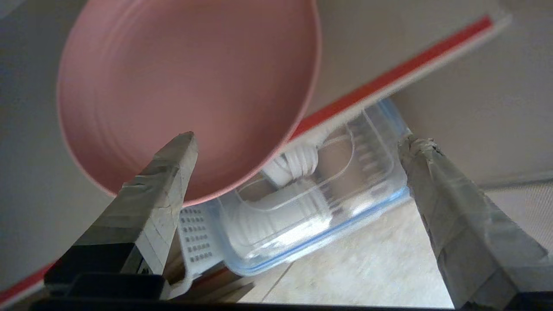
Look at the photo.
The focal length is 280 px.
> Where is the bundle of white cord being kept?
Inside the clear plastic container.
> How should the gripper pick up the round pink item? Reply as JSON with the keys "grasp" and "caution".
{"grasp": "pinch the rim with one finger inside and one outside", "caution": "lift it slowly and avoid knocking the things beside it"}
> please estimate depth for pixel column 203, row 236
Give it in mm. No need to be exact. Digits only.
514
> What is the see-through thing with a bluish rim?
It is a clear plastic container with white items inside, including a coiled cord.
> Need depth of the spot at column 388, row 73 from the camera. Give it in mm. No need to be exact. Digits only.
178
